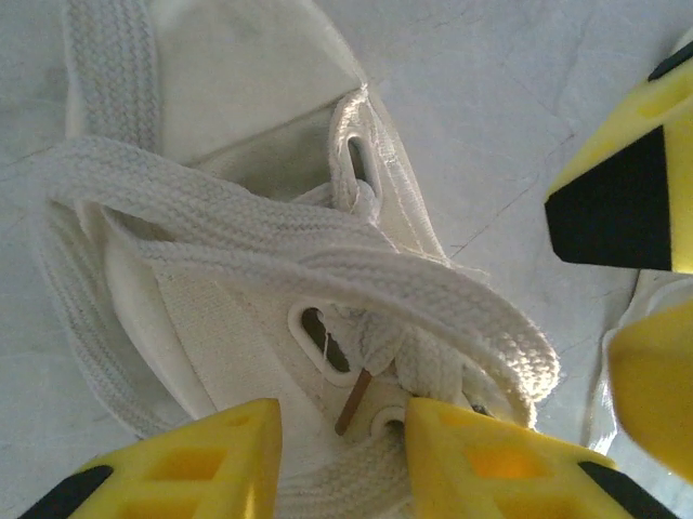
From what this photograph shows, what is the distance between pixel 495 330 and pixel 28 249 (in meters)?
0.132

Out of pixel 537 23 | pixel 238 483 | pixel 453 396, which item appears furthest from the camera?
pixel 537 23

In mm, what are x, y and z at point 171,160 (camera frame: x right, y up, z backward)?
(-38, 23, -96)

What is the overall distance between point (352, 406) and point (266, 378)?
21 millimetres

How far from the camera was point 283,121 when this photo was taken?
10.7 cm

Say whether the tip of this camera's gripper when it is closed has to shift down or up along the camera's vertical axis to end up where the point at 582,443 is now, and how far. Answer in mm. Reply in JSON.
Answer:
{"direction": "down", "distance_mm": 67}

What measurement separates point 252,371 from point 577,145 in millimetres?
216

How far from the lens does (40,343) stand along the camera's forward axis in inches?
5.02

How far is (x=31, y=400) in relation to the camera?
12.7 centimetres

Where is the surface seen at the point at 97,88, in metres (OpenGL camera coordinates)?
(-0.051, 0.036, -0.088)

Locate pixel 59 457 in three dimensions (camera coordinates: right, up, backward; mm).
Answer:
(-87, -61, -130)

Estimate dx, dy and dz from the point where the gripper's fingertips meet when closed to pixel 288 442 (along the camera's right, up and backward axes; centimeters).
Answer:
(-1.3, -0.7, -0.5)

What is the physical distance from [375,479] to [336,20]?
0.531 feet

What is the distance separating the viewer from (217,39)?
0.099 meters

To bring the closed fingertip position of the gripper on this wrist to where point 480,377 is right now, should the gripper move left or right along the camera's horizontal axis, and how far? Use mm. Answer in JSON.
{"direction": "right", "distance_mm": 27}

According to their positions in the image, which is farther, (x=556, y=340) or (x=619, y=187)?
(x=556, y=340)

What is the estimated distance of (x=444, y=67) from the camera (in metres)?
0.190

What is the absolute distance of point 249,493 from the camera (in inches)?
2.60

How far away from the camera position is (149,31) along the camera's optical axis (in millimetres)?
93

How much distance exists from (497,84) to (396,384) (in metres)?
0.171

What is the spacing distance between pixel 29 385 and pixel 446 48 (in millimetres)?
205

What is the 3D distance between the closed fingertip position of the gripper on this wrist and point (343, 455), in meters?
0.008

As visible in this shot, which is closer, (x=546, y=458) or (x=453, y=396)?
(x=546, y=458)

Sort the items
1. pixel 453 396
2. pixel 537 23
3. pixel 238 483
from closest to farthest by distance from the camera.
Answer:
pixel 238 483
pixel 453 396
pixel 537 23

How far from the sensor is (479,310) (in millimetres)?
76

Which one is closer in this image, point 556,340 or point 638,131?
point 638,131

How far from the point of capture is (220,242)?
0.296ft
